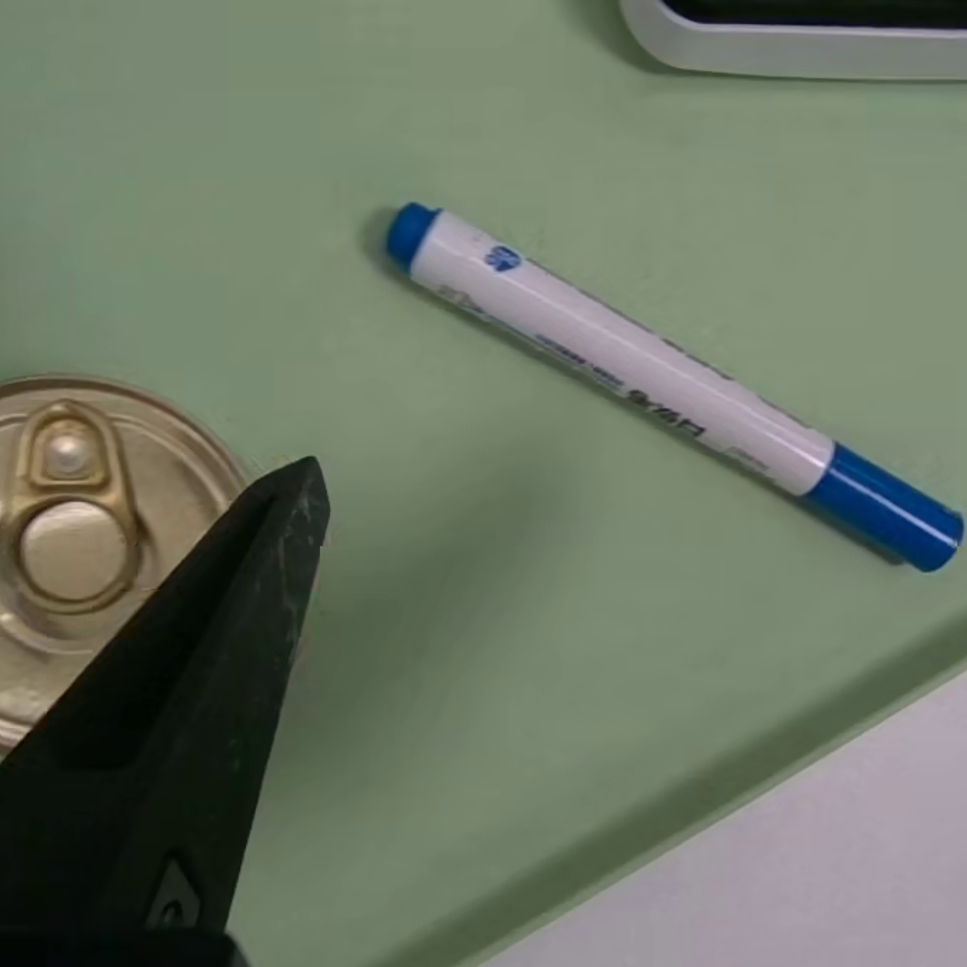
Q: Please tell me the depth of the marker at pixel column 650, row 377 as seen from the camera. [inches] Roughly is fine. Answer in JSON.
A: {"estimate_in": 8}
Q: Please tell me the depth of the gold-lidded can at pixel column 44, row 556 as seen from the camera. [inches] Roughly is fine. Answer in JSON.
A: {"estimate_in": 6}
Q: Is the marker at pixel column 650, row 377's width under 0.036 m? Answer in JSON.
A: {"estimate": true}
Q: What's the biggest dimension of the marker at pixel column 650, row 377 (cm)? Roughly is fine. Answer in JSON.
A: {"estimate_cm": 14}
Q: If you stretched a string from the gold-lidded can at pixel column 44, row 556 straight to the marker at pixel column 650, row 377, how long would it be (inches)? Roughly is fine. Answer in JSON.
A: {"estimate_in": 5}
